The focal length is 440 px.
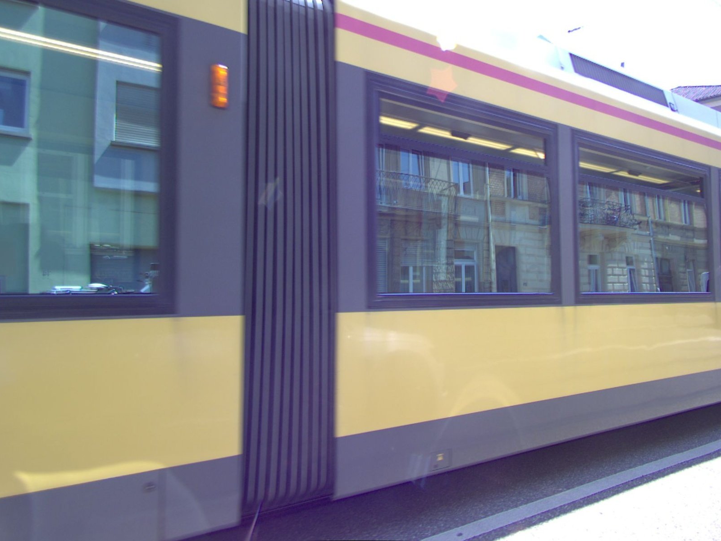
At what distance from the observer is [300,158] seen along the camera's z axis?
2266 mm

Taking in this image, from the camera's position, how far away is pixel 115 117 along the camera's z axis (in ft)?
6.24

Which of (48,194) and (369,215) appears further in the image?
(369,215)

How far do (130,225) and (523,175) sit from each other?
553 cm

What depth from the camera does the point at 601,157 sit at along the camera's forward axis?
3.59 m

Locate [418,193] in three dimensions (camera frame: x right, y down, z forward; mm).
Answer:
(349, -444, 2655)

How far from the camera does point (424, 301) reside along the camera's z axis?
2.63 m

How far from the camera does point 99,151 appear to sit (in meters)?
1.80

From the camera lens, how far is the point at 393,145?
2.62 metres

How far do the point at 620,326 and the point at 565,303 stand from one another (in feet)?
2.44

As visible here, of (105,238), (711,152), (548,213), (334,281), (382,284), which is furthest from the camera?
(548,213)

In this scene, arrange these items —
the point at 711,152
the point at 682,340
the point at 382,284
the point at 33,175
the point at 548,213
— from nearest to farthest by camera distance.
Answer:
the point at 33,175 < the point at 382,284 < the point at 682,340 < the point at 711,152 < the point at 548,213

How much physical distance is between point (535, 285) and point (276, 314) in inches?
85.9

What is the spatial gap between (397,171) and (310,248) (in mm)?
746

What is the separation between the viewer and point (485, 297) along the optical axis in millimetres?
2864

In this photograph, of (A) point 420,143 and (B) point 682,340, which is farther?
(B) point 682,340

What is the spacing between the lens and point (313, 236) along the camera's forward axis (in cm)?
231

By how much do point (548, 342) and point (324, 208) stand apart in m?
1.94

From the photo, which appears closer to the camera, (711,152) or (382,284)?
(382,284)

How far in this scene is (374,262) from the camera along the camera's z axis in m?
2.56

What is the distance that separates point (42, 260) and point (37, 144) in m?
0.46

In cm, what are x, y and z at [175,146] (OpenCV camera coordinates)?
(-170, -110, 410)

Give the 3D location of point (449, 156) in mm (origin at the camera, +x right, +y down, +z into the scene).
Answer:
(544, -662, 2688)
